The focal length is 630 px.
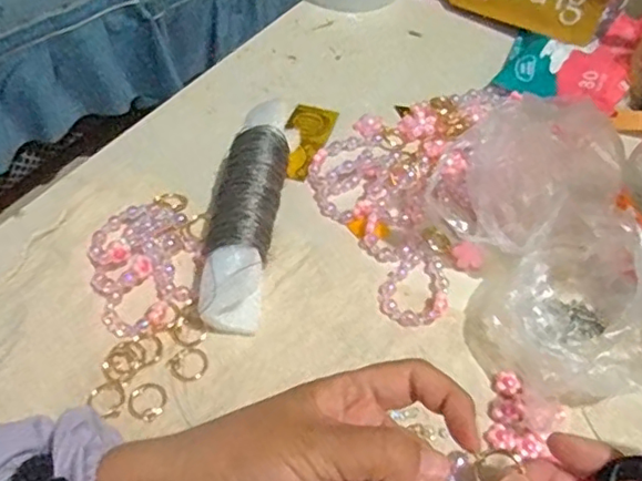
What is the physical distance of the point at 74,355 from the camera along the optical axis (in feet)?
1.297

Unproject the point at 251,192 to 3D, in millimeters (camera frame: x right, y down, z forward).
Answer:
(-48, -33, 434)

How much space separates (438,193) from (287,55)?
216 millimetres

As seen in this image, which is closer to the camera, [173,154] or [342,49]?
[173,154]

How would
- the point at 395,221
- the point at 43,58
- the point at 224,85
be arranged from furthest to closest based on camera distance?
1. the point at 43,58
2. the point at 224,85
3. the point at 395,221

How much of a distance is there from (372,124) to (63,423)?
33.4 centimetres

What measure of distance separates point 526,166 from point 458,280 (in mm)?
95

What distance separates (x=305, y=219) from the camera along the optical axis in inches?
18.21

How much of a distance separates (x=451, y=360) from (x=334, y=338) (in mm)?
75

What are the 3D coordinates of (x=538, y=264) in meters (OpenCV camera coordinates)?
(0.139, 0.015, 0.400)

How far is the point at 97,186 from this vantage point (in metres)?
0.478

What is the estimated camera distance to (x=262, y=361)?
0.397 metres

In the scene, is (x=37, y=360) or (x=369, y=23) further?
(x=369, y=23)

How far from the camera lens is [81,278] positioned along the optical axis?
425mm

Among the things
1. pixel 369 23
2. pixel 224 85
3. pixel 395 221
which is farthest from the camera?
pixel 369 23

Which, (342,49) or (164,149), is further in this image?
(342,49)

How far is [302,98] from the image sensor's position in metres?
0.555

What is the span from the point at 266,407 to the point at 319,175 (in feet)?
0.760

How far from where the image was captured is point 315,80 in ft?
1.861

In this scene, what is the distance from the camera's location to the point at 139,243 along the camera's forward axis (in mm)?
434

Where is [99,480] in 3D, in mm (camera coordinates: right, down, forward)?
(-95, 103, 271)

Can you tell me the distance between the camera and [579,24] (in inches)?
22.30

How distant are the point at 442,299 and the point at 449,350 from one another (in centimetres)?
3.3
